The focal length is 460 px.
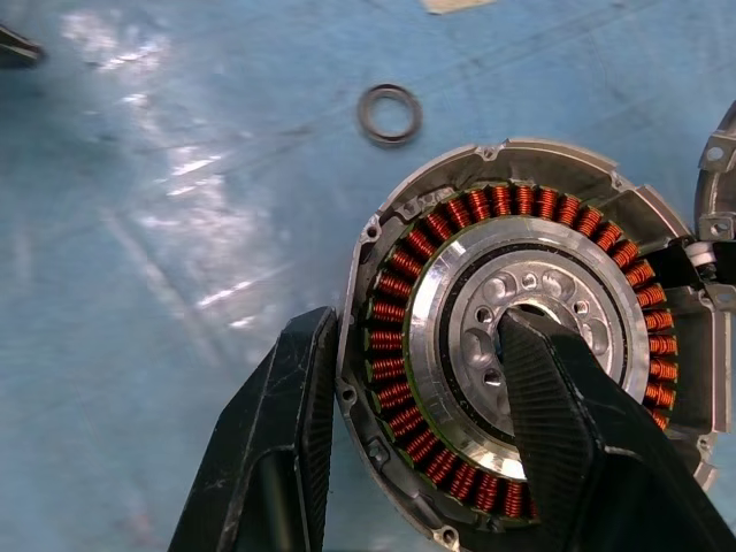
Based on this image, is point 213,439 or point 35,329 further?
point 35,329

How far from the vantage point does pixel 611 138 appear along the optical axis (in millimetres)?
152

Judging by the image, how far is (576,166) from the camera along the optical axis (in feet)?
0.352

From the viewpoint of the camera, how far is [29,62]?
12.8 centimetres

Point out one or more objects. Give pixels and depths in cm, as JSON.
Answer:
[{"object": "motor housing", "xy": [476, 347], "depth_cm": 9.8}]

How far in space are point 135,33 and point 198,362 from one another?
0.330ft

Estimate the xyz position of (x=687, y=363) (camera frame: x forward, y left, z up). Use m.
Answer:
(0.107, -0.076, -0.020)

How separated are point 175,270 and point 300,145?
0.051 m

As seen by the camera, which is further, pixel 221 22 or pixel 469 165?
pixel 221 22

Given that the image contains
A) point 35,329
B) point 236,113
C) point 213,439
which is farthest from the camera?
point 236,113

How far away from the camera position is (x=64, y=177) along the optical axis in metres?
0.122

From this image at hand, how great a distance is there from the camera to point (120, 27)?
0.442 feet

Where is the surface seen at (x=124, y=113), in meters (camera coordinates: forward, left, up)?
(0.129, 0.068, 0.048)

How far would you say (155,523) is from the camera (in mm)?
107

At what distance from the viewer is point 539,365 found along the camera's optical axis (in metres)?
0.078

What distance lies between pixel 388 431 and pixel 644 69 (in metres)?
0.156

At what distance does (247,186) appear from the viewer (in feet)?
0.427

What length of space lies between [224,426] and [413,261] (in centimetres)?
5.4
